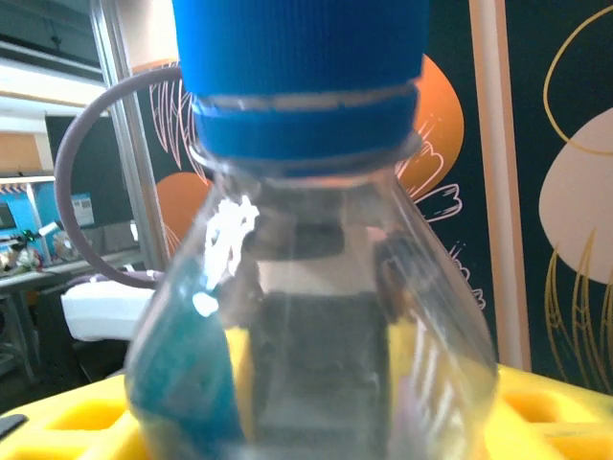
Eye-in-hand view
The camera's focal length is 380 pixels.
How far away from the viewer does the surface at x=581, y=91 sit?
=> Close to 48.9 centimetres.
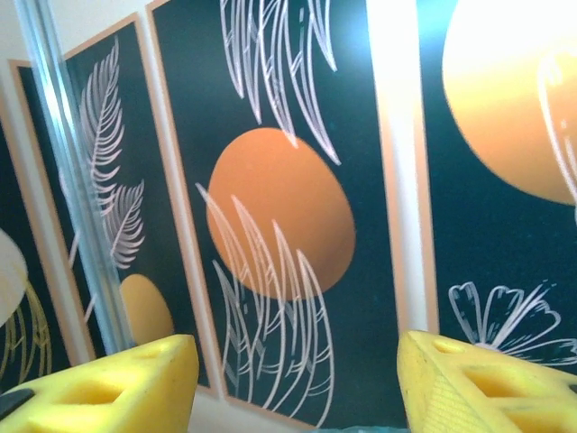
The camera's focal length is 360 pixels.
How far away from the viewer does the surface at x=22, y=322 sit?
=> Close to 61.1 centimetres.
